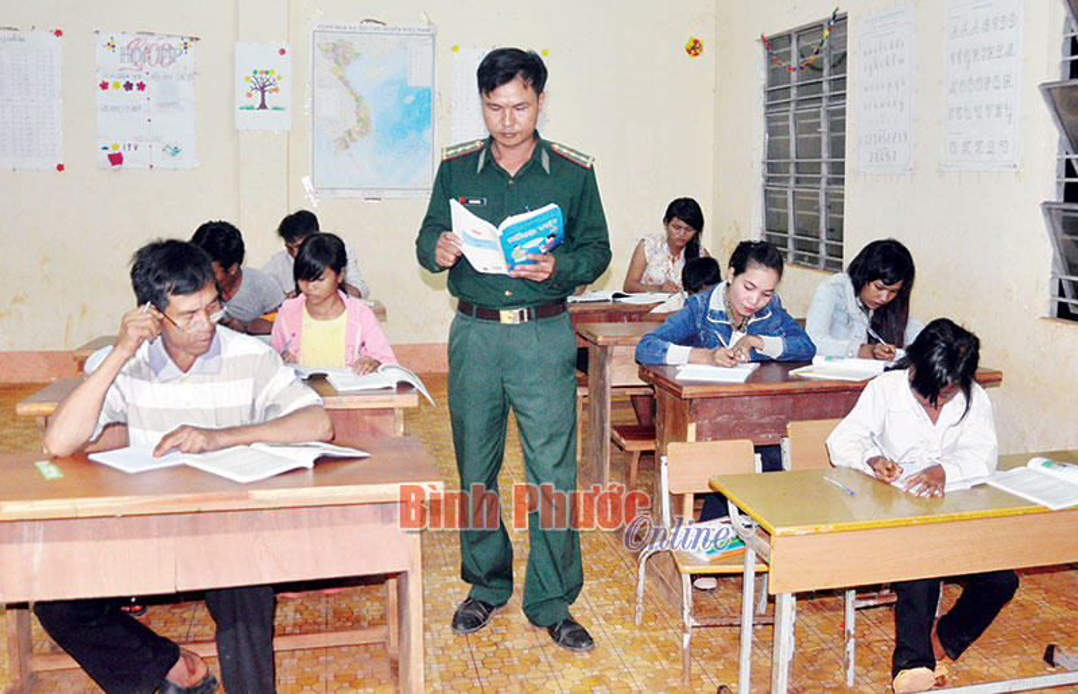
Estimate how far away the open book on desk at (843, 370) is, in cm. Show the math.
Opposite edges: (792, 369), (879, 374)
Actual span ≈ 31.0 cm
Span in pixels = √((879 - 792)² + (374 - 369)²) = 87 px
Focal length ≈ 1020 px
Distance from the camera = focal length × actual span / span in pixels = 1020 × 31.0 / 87 = 363.4 cm
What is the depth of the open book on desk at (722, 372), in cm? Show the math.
Opposite edges: (675, 374), (752, 373)
Actual span ≈ 26.4 cm
Span in pixels = √((752 - 675)² + (374 - 373)²) = 77 px
Distance from the camera = focal length × actual span / span in pixels = 1020 × 26.4 / 77 = 349.7 cm
